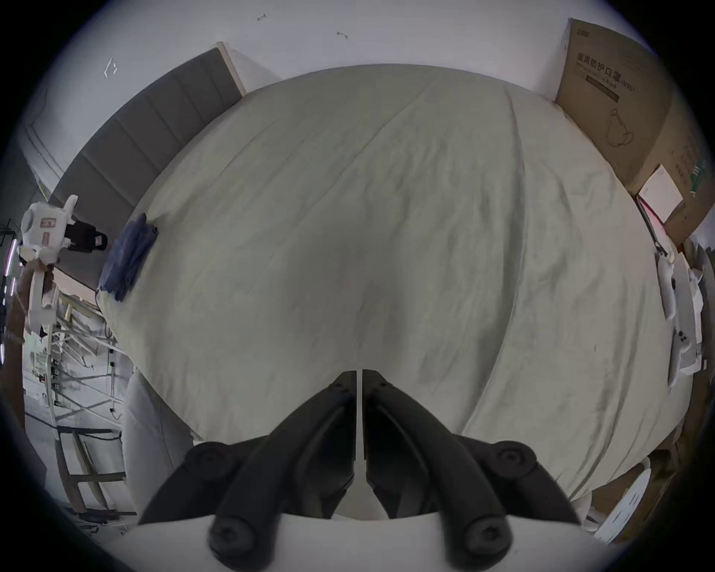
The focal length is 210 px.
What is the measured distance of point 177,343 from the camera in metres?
0.196

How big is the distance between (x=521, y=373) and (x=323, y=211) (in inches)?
9.78

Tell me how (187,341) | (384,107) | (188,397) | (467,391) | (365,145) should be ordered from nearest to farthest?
1. (467,391)
2. (188,397)
3. (187,341)
4. (365,145)
5. (384,107)

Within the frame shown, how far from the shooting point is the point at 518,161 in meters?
0.216

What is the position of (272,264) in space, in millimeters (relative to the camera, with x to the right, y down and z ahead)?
(-88, -22, 207)

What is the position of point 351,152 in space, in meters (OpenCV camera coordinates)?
(-0.008, -0.188, 0.258)

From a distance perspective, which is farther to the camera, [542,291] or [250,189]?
[250,189]

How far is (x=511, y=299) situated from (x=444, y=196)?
12.7cm

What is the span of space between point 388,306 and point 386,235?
0.069 metres

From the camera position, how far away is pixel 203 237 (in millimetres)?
248

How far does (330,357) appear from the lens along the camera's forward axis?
6.52 inches

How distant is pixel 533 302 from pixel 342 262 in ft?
0.603

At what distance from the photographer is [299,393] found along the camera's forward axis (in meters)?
0.158

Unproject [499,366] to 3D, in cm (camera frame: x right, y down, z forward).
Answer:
(11.5, 6.5, 13.8)

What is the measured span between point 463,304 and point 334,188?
187 millimetres

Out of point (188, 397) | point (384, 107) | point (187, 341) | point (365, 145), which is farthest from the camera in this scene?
point (384, 107)

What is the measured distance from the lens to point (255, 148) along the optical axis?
323 mm

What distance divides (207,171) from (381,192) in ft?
1.289

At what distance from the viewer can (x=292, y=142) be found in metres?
0.301

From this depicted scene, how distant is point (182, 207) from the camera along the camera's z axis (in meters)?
0.302

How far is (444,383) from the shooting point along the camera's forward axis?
5.67 inches

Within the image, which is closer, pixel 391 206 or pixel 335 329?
pixel 335 329

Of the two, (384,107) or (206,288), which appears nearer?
(206,288)
